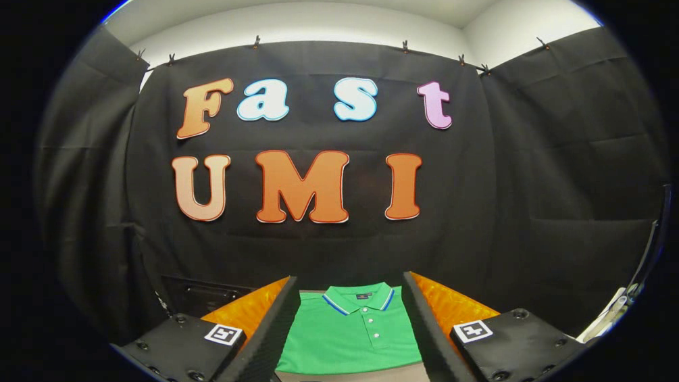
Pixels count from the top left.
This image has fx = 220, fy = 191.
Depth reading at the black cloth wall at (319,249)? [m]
0.87
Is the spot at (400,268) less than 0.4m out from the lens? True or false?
False
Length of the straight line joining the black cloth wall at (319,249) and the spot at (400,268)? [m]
0.38
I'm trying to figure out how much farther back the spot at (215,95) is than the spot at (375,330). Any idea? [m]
0.47
